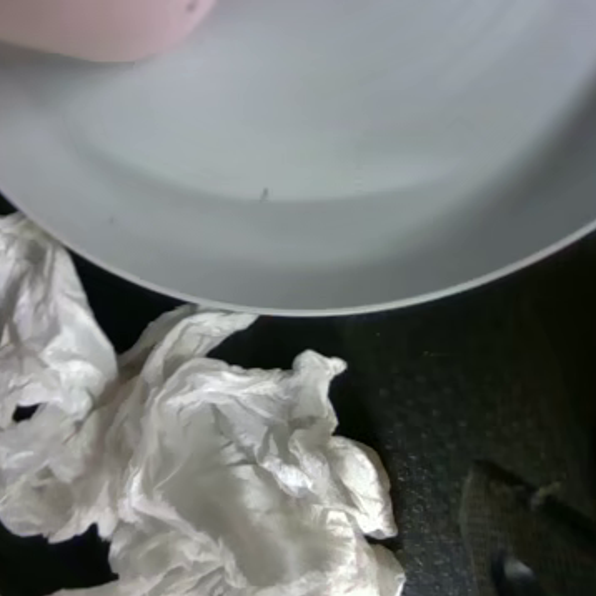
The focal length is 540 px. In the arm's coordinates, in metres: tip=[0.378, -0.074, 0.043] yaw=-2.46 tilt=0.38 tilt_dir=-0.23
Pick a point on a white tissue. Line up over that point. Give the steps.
White tissue: at (177, 448)
Going straight down, the gripper lands at: (245, 434)
Offset right in the image ≈ -0.015 m
Offset up in the image ≈ -0.002 m
Image right, in the arm's axes = (cos(yaw), sin(yaw)) = (cos(-2.46), sin(-2.46)) = (-0.777, -0.630)
Image up, in the arm's axes = (-sin(yaw), cos(yaw)) = (0.630, -0.777)
Move = offset right × image right + offset up × image up = -0.015 × (-0.777, -0.630) + (-0.002) × (0.630, -0.777) = (0.010, 0.011) m
Target = tip + move = (0.378, -0.074) + (0.010, 0.011) = (0.388, -0.063) m
Distance to move = √(0.010² + 0.011²) = 0.015 m
Lined up to begin with (within 0.02 m)? 0.015 < 0.02, so yes
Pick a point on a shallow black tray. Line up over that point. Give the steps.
Shallow black tray: at (491, 375)
Going straight down, the gripper lands at: (245, 434)
Offset right in the image ≈ 0.055 m
Offset up in the image ≈ 0.011 m
Image right, in the arm's axes = (cos(yaw), sin(yaw)) = (cos(-2.46), sin(-2.46)) = (-0.777, -0.630)
Image up, in the arm's axes = (-sin(yaw), cos(yaw)) = (0.630, -0.777)
Move = offset right × image right + offset up × image up = 0.055 × (-0.777, -0.630) + 0.011 × (0.630, -0.777) = (-0.036, -0.043) m
Target = tip + move = (0.378, -0.074) + (-0.036, -0.043) = (0.342, -0.117) m
Distance to move = √((-0.036)² + (-0.043)²) = 0.056 m
Lined up to begin with (within 0.02 m)? 0.056 ≥ 0.02, so no
